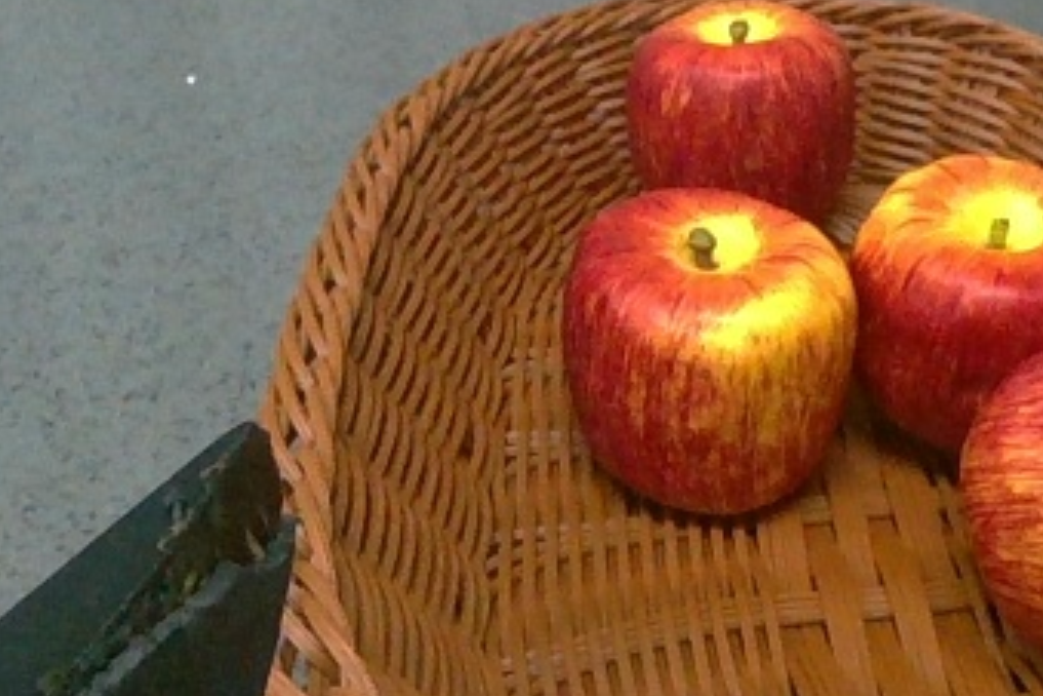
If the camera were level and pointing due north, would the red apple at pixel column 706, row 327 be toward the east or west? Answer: east
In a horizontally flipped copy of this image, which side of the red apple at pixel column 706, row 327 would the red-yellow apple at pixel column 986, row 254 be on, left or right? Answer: left
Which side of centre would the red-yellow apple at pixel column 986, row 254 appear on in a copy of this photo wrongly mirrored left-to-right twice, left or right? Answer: right
